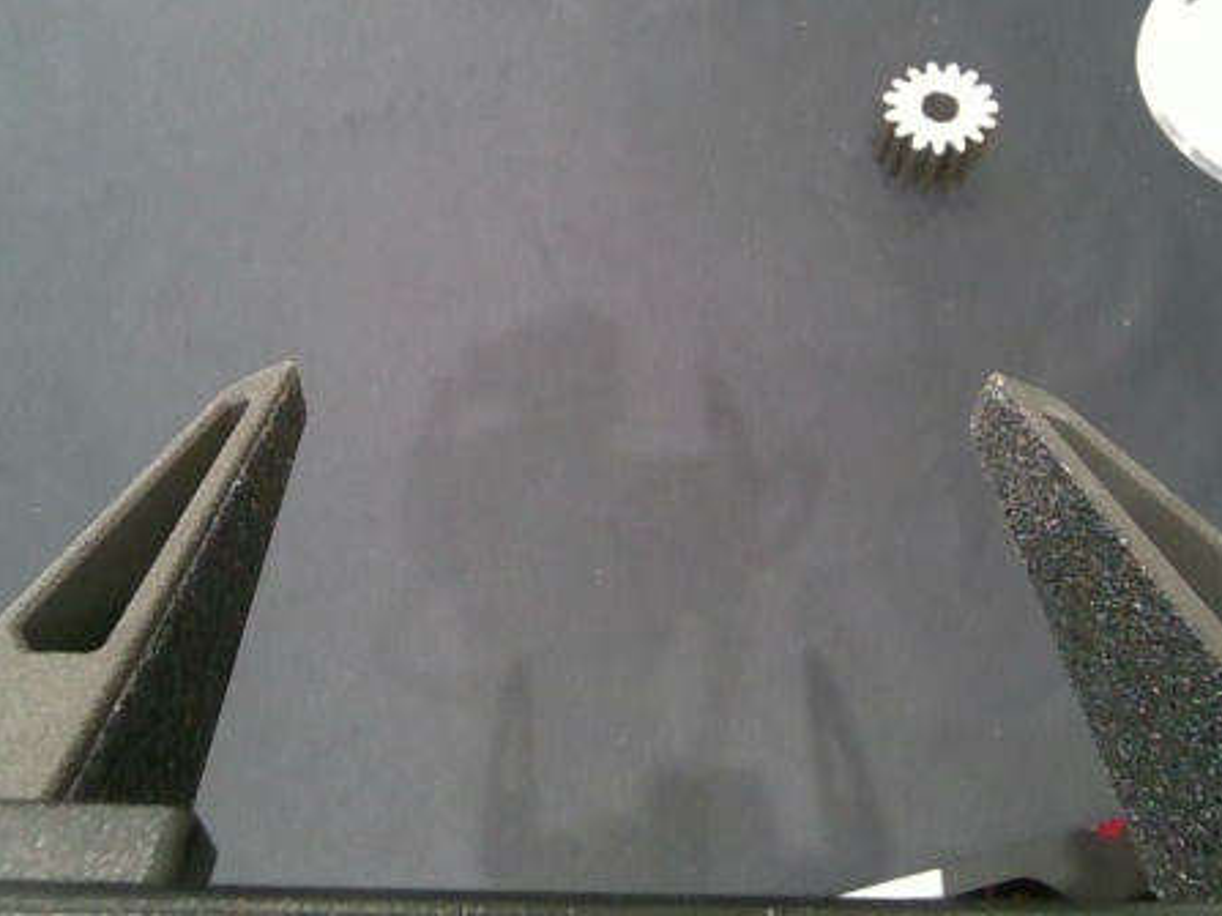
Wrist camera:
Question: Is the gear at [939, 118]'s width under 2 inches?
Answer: Yes

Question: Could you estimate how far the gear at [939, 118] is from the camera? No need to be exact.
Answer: 35 centimeters

